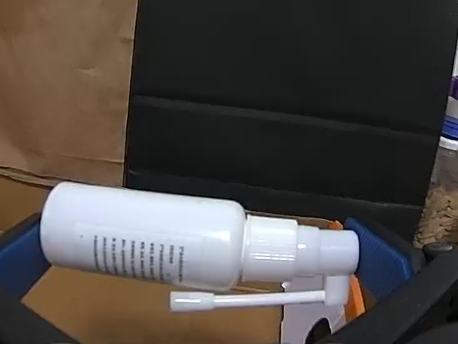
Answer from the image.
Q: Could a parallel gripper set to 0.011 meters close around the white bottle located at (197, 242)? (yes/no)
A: No.
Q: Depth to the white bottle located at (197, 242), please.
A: 121 millimeters.
